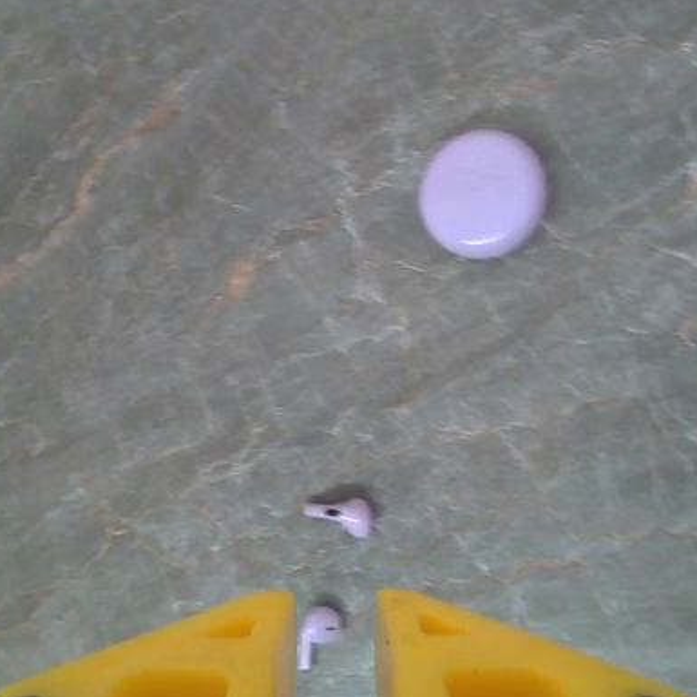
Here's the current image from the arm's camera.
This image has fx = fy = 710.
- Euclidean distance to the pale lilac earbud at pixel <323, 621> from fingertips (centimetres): 23.0
